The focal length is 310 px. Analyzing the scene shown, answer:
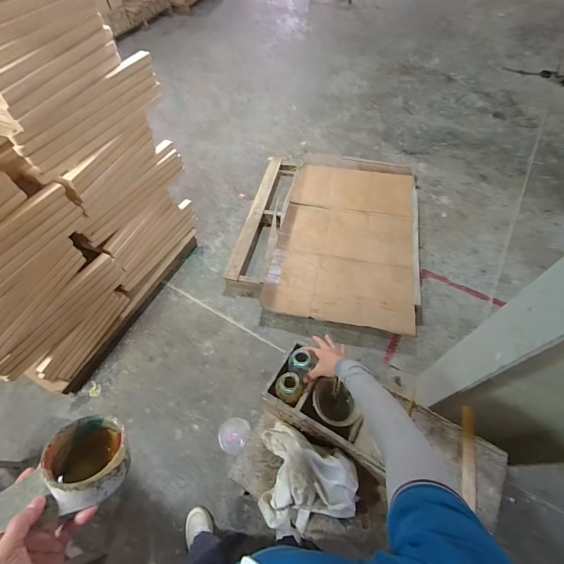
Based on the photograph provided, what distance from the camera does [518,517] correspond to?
1.141 m

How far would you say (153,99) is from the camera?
1.189 m

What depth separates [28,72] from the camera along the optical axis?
82.4cm

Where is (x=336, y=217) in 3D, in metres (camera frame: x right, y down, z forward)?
(0.319, -0.374, 1.779)

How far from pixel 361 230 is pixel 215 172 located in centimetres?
111.6

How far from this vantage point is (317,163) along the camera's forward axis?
2041 millimetres

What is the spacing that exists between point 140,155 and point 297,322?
40.17 inches

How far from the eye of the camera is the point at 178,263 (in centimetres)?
175.9

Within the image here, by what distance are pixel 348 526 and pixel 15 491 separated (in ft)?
2.074

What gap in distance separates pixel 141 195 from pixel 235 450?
113.3cm

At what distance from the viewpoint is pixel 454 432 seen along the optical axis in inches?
24.38

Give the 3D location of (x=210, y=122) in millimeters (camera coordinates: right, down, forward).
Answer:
(-581, -1296, 2478)

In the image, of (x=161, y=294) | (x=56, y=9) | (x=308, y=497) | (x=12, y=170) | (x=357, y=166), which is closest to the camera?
(x=308, y=497)

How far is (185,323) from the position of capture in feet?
5.120

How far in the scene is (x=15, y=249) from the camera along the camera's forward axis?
0.985 m

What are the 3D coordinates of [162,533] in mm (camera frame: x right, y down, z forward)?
(-443, 931, 1132)

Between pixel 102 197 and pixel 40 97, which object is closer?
pixel 40 97

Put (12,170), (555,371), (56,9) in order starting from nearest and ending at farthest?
(555,371), (56,9), (12,170)

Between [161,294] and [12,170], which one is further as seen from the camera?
[161,294]

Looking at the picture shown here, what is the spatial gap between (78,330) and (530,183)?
2.728 metres

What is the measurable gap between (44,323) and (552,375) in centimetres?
163.9

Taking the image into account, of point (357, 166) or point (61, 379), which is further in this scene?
point (357, 166)

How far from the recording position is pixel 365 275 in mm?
1581
